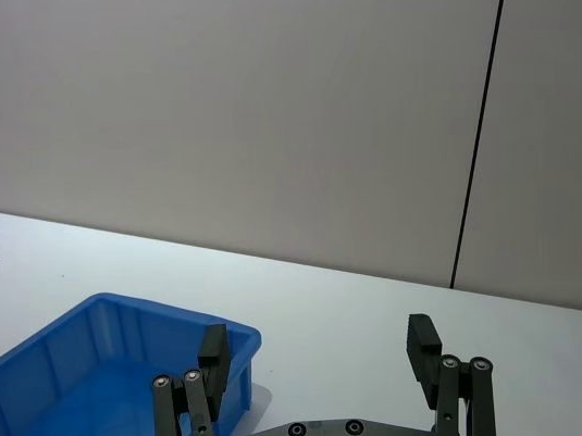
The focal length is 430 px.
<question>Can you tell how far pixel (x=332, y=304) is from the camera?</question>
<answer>That's 53.0 cm.</answer>
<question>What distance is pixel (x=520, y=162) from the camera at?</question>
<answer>Roughly 48.7 cm from the viewpoint.</answer>
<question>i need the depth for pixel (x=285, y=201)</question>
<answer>60.8 cm from the camera.</answer>
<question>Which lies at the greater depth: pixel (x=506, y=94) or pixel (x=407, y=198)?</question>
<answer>Pixel (x=407, y=198) is farther.</answer>
